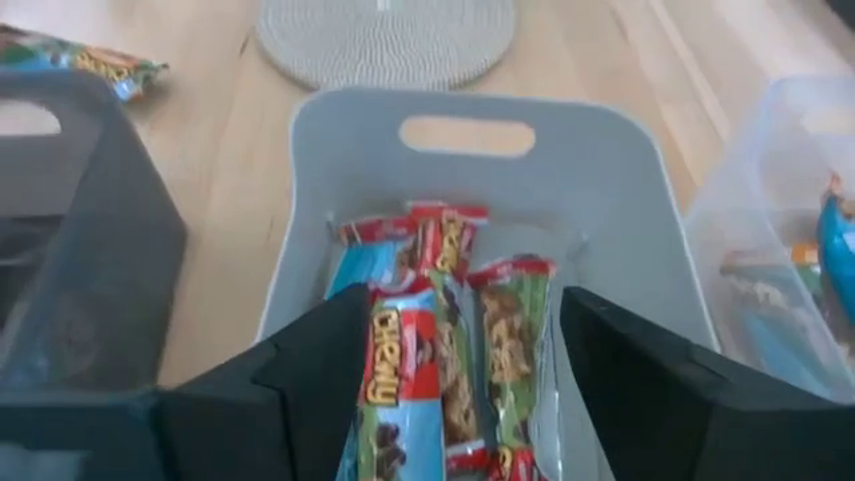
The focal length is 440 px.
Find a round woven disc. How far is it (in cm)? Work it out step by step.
Position in the image: (408, 44)
Edges: (262, 44), (508, 44)
Apparent size = 508 − 262 = 246 px
Real size ≈ 17.4 cm
Depth = focal length × real size / apparent size = 440 × 17.4 / 246 = 31.1 cm
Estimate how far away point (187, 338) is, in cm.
19.5
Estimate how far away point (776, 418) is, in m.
0.049
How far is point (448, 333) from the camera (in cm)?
17.1
